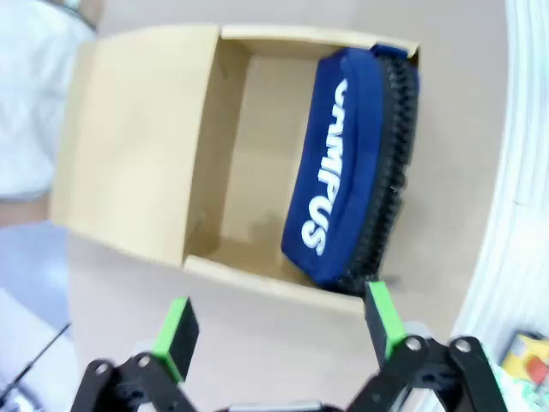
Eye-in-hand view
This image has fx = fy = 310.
Input: Camera distance of point 463,96, in inches? Tell me briefly.
Output: 11.3 in from the camera.
Input: Give the 3D distance separating point 332,266 and point 488,329. Report lengths in inches. Tell me briefly.
Output: Just about 15.8 in.
Input: Am I right that point 44,265 is closer to the camera than point 219,225, or not?
Output: No
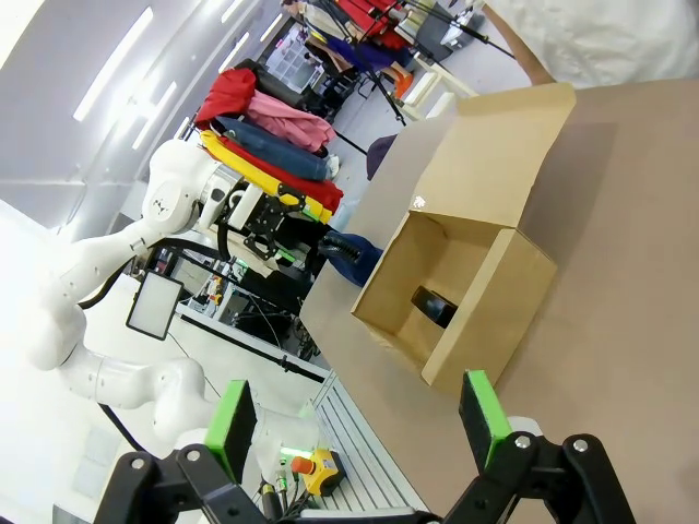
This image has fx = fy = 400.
Input: Camera distance of point 597,159, in inches? Tell me briefly.
Output: 15.9 in from the camera.
Input: Give the 3D distance separating point 597,159 and point 178,52. Report lengths in inches. Tell me briefly.
Output: Just about 184.0 in.
Input: Am I right that point 472,54 is closer to the camera than point 585,103, or not?
Output: No
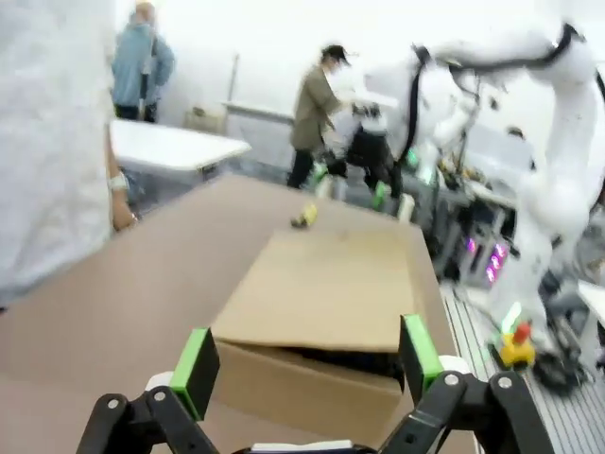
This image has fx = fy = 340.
Input: Camera distance of point 164,187, in inches? Tell me briefly.
Output: 112.7 in from the camera.
Input: Give the 3D distance separating point 207,222 and point 524,342. Report lengths in inches. Tell me briefly.
Output: Just about 28.9 in.
Input: Am I right that point 396,41 is closer to the camera than point 207,222, or not?
Output: No
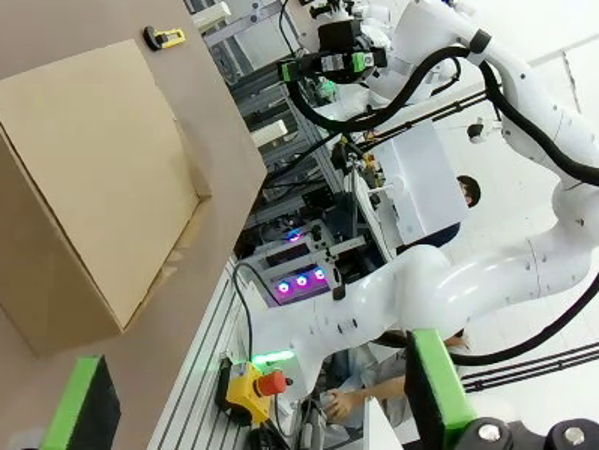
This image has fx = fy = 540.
Input: Camera distance of point 512,8, in inches? Tell me briefly.
Output: 140.7 in from the camera.
Input: Give the 3D distance separating point 340,174 and point 353,155. Report lengths in inches. Tell me briefly.
Output: Just about 10.2 in.
Input: Am I right that point 141,192 is closer to the camera than point 353,155, or not?
Output: Yes
